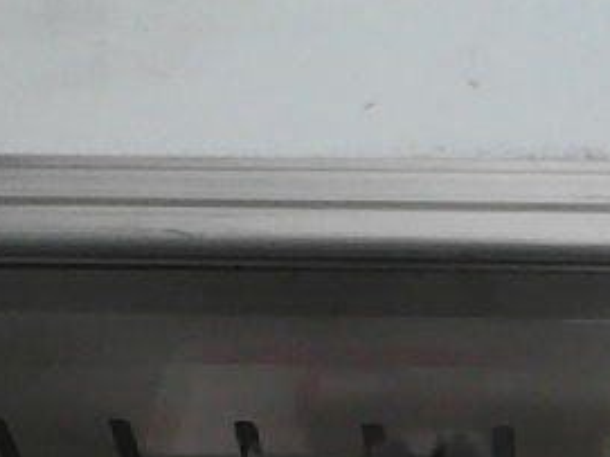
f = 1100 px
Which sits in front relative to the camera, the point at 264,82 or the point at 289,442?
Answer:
The point at 264,82 and the point at 289,442 differ in depth, and the closer of them is the point at 264,82.
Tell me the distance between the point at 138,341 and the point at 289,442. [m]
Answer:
The segment joining the point at 138,341 and the point at 289,442 has a length of 0.065 meters.
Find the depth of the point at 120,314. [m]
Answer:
The range from the camera to the point at 120,314 is 0.309 meters.
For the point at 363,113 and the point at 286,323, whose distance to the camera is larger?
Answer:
In this photo, of the point at 363,113 and the point at 286,323, the more distant one is the point at 286,323.
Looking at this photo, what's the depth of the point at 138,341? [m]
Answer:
The depth of the point at 138,341 is 0.318 meters.
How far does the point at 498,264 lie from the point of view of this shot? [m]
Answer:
The z-distance from the camera to the point at 498,264 is 0.225 meters.
